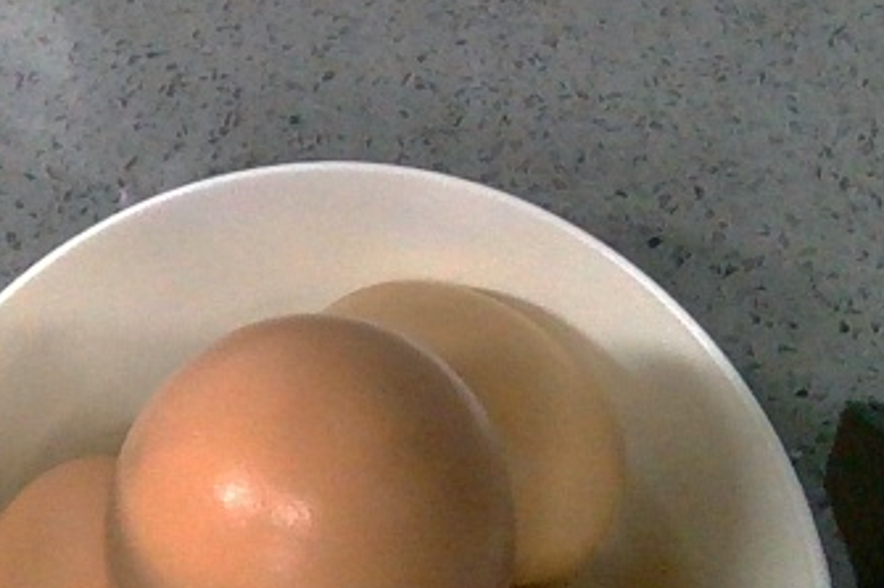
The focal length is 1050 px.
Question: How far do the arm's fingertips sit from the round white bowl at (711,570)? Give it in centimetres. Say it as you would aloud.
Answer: Six centimetres

